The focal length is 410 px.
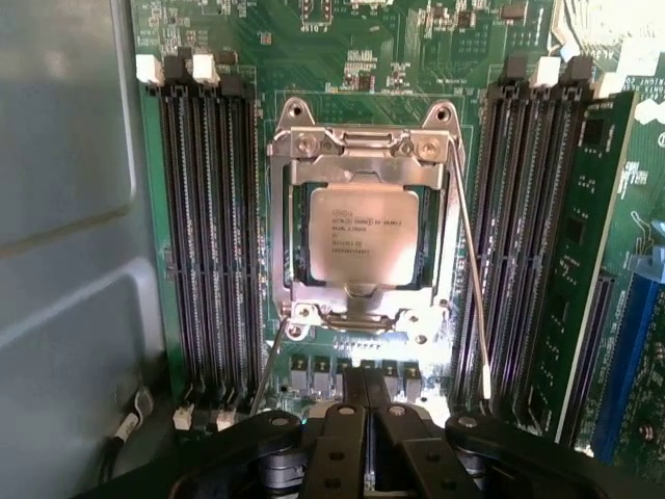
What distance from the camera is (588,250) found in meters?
0.137

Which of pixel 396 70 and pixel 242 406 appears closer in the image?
pixel 396 70

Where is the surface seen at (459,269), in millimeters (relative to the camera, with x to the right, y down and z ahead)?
(53, 6, 169)

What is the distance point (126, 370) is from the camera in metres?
0.172

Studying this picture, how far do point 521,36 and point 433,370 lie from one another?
0.139 metres

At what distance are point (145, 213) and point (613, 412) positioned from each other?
220 mm

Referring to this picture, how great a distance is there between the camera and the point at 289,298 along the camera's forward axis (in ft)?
0.588

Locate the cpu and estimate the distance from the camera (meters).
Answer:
(365, 238), 0.163 meters

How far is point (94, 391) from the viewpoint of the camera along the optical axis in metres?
0.150

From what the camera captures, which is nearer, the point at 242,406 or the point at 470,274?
the point at 470,274

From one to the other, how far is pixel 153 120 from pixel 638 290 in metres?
0.207

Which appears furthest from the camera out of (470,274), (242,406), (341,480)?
(242,406)

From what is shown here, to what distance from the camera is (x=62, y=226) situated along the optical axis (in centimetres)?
12.8

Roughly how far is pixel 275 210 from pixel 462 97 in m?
0.084

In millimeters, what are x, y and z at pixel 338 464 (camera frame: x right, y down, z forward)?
(1, 41, 80)

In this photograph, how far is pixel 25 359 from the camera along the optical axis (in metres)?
0.115

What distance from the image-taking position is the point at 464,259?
16.7 cm

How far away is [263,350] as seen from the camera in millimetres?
191
